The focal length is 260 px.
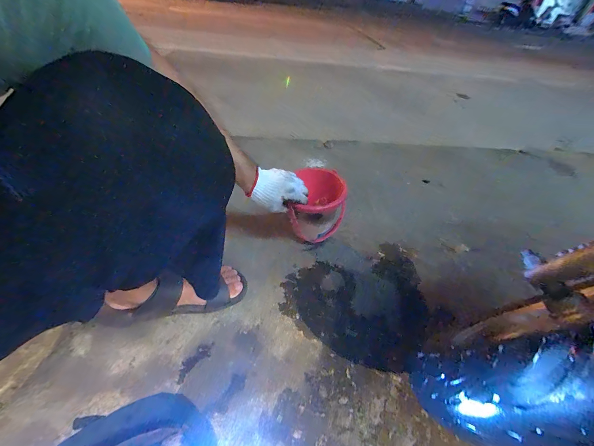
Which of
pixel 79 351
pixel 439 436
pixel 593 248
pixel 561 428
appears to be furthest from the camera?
pixel 79 351

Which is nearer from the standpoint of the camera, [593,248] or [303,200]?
[593,248]

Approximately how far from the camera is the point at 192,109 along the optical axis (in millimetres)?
187

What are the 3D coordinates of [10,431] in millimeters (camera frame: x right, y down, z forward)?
(-393, 285, 351)

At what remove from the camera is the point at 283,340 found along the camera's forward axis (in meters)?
0.479

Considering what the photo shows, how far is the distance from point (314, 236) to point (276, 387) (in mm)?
313

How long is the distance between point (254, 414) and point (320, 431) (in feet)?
0.336

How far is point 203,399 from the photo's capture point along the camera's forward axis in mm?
397

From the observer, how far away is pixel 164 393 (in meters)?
0.399

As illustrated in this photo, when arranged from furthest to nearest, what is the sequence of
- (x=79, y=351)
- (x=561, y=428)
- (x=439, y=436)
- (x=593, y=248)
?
(x=79, y=351) > (x=439, y=436) > (x=593, y=248) > (x=561, y=428)

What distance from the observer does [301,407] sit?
1.313 ft

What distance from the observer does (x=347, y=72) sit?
1.103m

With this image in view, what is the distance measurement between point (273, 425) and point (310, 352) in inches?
4.86

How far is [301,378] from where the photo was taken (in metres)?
0.433

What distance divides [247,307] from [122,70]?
448 mm

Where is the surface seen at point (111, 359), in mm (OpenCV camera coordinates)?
(-308, 227, 427)

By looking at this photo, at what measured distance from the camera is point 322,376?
0.438 m

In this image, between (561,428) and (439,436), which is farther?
(439,436)

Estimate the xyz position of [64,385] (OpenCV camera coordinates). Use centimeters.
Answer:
(-35.8, 25.1, 39.5)

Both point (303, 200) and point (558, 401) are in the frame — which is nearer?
point (558, 401)

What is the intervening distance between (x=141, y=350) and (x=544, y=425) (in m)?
0.517

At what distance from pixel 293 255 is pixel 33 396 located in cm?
49.7

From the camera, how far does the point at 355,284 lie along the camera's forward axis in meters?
0.597
